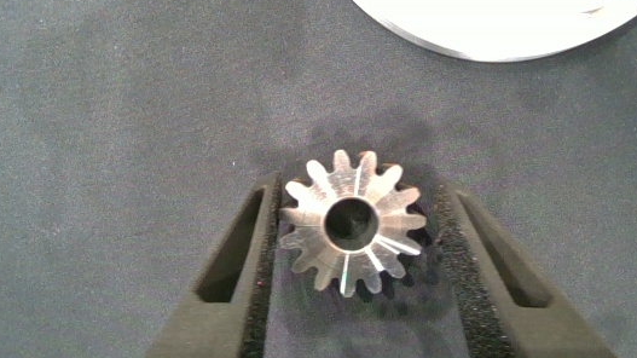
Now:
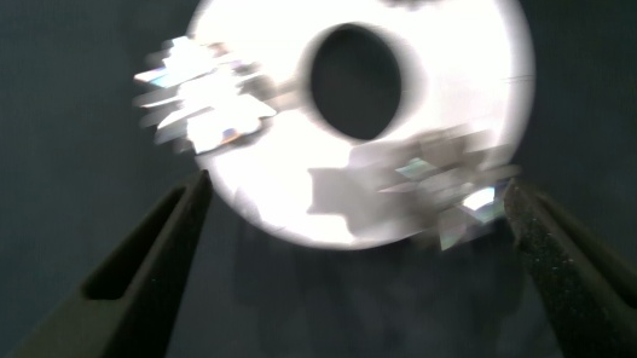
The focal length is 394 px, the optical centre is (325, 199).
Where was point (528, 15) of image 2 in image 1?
out of view
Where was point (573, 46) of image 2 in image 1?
out of view
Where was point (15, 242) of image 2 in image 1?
out of view
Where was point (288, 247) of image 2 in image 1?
[375, 35]
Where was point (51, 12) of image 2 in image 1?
out of view
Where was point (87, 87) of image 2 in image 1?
out of view
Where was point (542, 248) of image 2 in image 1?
on the gripper
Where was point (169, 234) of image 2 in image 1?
on the gripper
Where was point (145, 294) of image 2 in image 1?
on the gripper
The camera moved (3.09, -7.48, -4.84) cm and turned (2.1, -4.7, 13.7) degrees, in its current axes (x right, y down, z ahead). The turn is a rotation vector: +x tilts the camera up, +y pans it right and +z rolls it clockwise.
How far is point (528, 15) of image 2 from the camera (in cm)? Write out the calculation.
Same point in image 1: out of view, so can't triangulate
Estimated depth ≈ 16.5 cm
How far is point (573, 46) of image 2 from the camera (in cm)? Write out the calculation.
Same point in image 1: out of view, so can't triangulate
Estimated depth ≈ 16.5 cm
